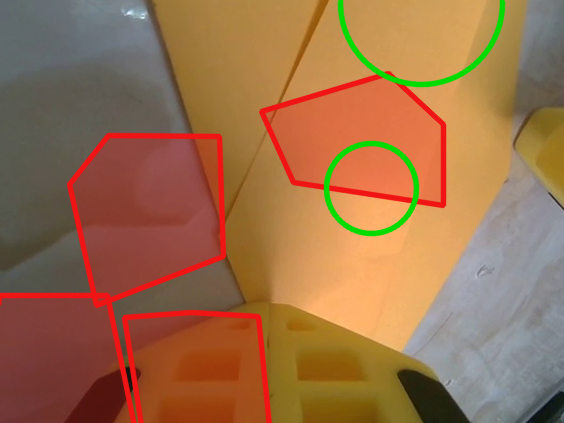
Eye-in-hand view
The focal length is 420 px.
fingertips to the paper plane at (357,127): 0.048 m
